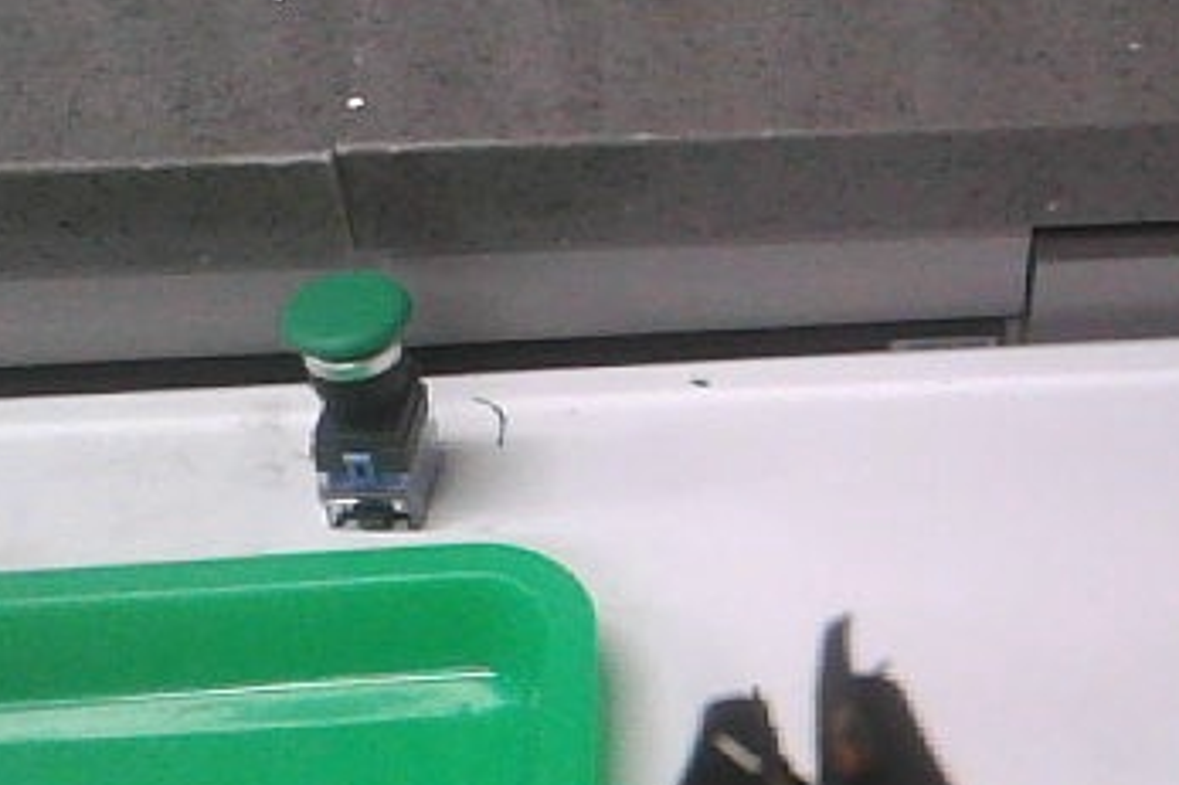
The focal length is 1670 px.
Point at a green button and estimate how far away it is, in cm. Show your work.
Pixel: (355, 314)
Opposite edges: (283, 317), (409, 317)
Size in the image = 409 − 283 = 126 px
True size ≈ 3.7 cm
Depth = focal length × true size ÷ size in the image = 1670 × 3.7 ÷ 126 = 49.0 cm
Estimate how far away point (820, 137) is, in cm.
53.1
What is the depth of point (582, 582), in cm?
46.5
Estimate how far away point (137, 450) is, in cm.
56.3
